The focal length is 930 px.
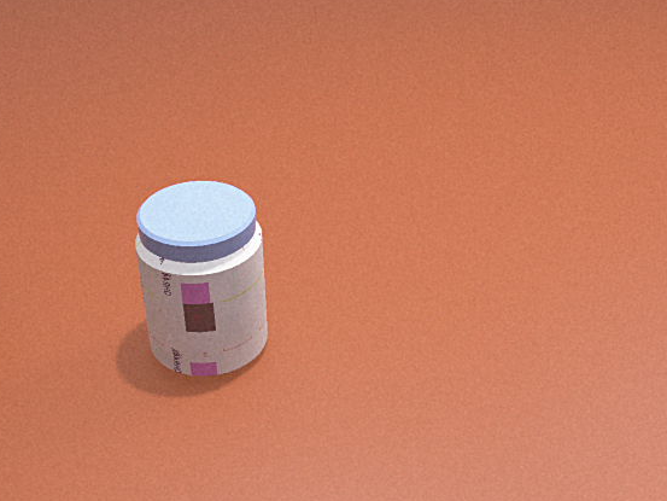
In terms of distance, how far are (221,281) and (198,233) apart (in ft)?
0.103

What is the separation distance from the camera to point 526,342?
0.608 m

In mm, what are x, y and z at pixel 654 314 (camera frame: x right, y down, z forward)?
(217, 43, 631)

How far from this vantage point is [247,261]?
0.544 meters

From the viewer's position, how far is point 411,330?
618 mm

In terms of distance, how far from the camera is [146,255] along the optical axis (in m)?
0.541

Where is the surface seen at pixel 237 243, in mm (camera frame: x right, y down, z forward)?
(-55, -4, 534)

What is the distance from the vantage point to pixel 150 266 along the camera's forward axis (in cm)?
53.8

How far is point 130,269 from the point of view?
2.212ft

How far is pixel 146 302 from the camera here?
0.564 m

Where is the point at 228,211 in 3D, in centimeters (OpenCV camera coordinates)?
(-6.2, -2.3, 54.7)

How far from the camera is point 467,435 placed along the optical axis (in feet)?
1.776

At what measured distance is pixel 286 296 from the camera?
0.648 m
